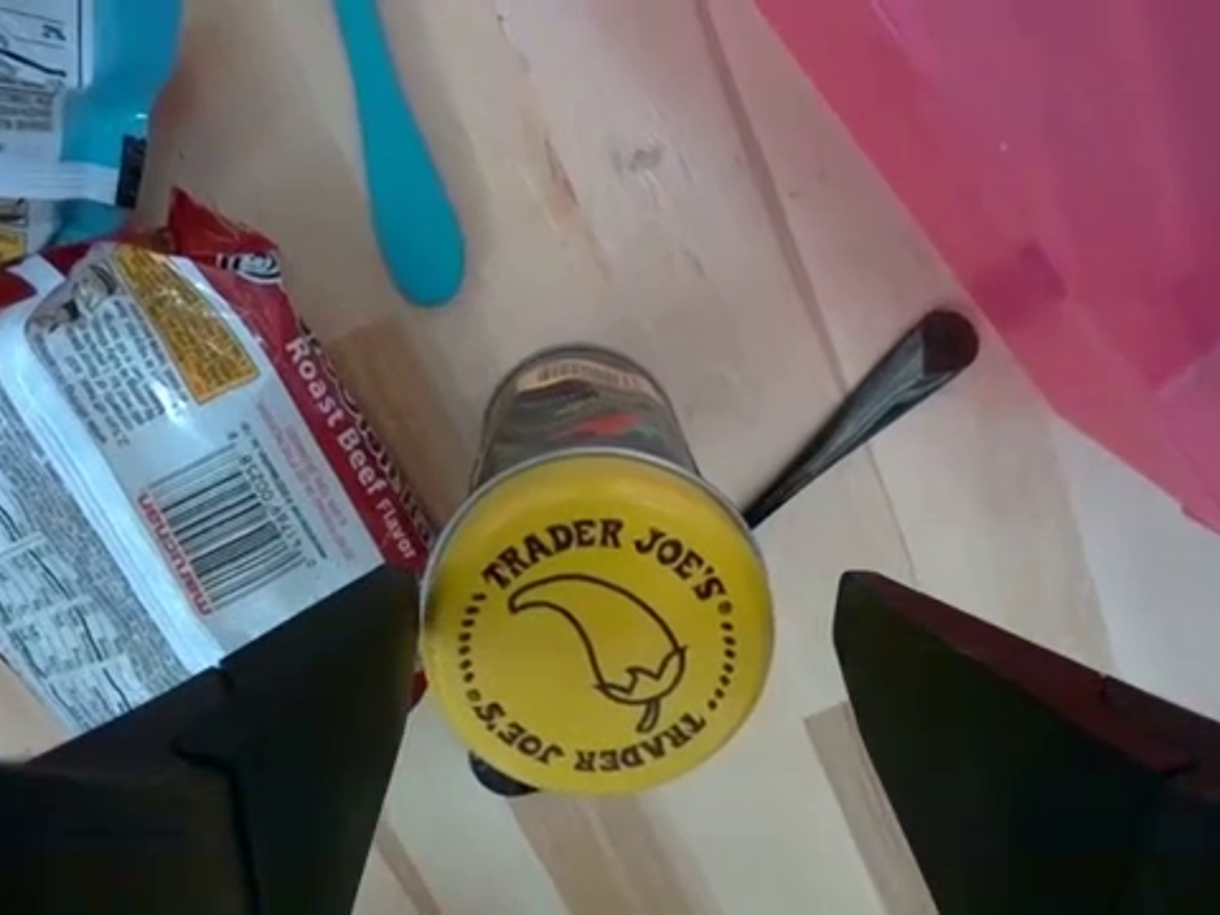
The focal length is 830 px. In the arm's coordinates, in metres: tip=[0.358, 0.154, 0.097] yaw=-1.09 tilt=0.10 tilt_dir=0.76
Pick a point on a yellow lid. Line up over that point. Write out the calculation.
Yellow lid: pixel (601, 636)
Spot straight below the gripper: (636, 604)
Error right in the picture: about -0.004 m
Error up in the picture: about -0.005 m
Picture right, in the arm's axes = (cos(yaw), sin(yaw)) = (cos(-1.09), sin(-1.09)) = (0.462, -0.887)
Picture up, in the arm's axes = (-sin(yaw), cos(yaw)) = (0.887, 0.462)
Move = error right * picture right + error up * picture up = -0.004 * (0.462, -0.887) + (-0.005) * (0.887, 0.462) = (-0.006, 0.001) m
Goal = tip + move = (0.358, 0.154) + (-0.006, 0.001) = (0.352, 0.155) m
Distance to move = sqrt((-0.006)^2 + 0.001^2) = 0.006 m
Lined up before moving (within 0.02 m)? 0.006 < 0.02, so yes
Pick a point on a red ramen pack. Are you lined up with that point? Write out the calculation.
Red ramen pack: pixel (69, 484)
Spot straight below the gripper: (636, 604)
Error right in the picture: about -0.111 m
Error up in the picture: about -0.002 m
Picture right, in the arm's axes = (cos(yaw), sin(yaw)) = (cos(-1.09), sin(-1.09)) = (0.462, -0.887)
Picture up, in the arm's axes = (-sin(yaw), cos(yaw)) = (0.887, 0.462)
Move = error right * picture right + error up * picture up = -0.111 * (0.462, -0.887) + (-0.002) * (0.887, 0.462) = (-0.053, 0.098) m
Goal = tip + move = (0.358, 0.154) + (-0.053, 0.098) = (0.305, 0.252) m
Distance to move = sqrt((-0.053)^2 + 0.098^2) = 0.111 m
Lined up (within 0.02 m)? 0.111 >= 0.02, so no
